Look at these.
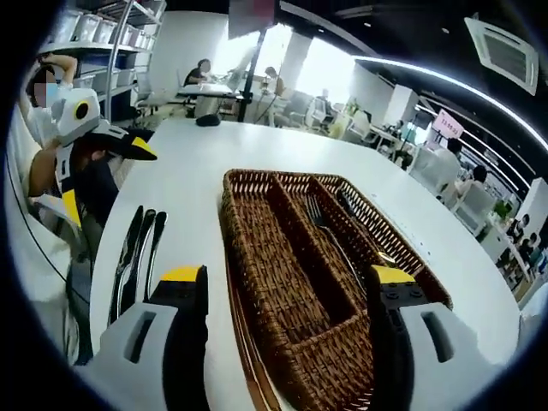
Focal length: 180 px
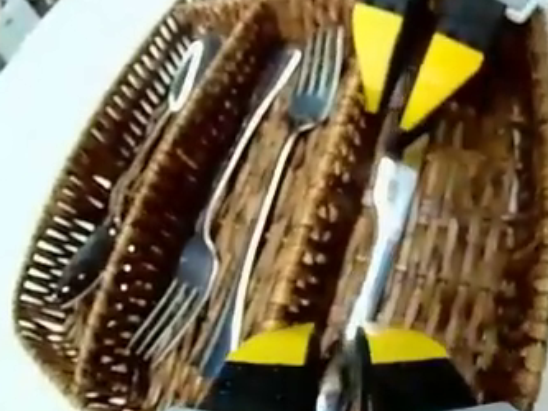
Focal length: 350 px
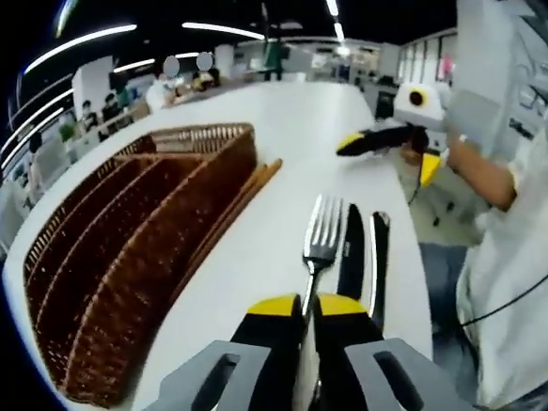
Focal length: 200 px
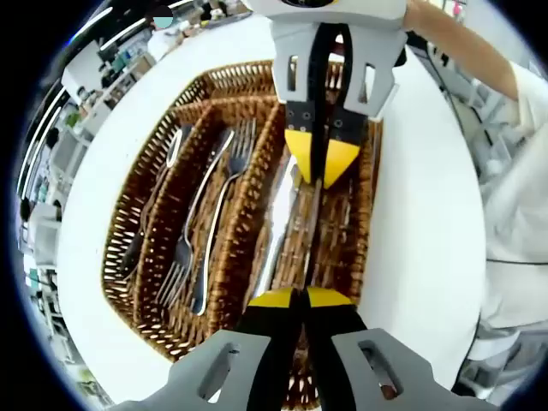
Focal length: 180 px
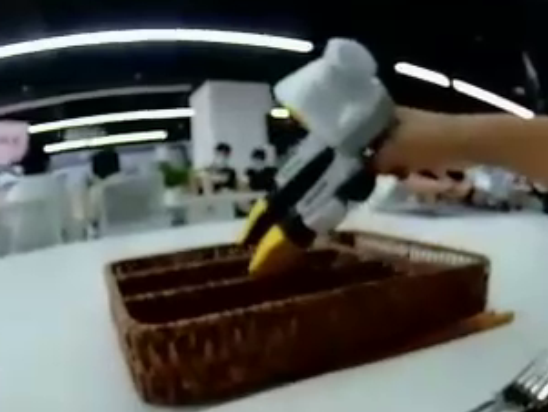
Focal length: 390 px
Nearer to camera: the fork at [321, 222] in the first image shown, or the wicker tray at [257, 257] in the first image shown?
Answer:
wicker tray
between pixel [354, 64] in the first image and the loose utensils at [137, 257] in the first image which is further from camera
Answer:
pixel [354, 64] in the first image
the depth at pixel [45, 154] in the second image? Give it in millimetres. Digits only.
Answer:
309
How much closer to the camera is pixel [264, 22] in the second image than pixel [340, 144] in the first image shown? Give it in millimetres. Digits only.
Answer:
639
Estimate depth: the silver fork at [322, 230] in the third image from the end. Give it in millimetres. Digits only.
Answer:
164
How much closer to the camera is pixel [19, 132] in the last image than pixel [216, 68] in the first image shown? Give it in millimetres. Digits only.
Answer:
392
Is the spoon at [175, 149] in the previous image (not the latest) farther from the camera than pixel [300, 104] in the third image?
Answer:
no
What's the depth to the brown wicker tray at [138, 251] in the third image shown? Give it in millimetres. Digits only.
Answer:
104
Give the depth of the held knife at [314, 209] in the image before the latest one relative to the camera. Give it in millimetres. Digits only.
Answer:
146
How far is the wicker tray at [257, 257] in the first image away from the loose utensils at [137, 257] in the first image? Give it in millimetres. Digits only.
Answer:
154
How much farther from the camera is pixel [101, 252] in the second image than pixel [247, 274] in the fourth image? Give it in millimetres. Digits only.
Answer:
60
